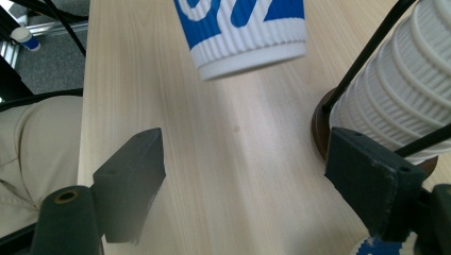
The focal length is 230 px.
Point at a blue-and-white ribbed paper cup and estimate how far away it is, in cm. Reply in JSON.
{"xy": [246, 34], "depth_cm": 9.6}
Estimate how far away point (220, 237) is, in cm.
18.3
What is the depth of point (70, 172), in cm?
29.9
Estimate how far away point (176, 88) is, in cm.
24.6
